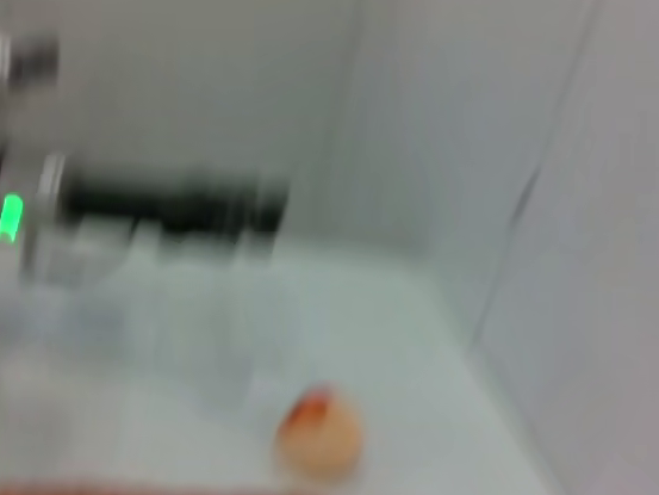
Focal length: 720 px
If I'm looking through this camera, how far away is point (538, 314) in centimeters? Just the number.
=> 61.6
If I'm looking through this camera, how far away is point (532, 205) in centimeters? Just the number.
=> 64.1
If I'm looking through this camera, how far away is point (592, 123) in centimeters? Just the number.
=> 56.8
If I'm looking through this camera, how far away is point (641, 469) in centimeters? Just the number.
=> 47.3
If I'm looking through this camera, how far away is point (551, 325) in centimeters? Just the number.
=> 59.3
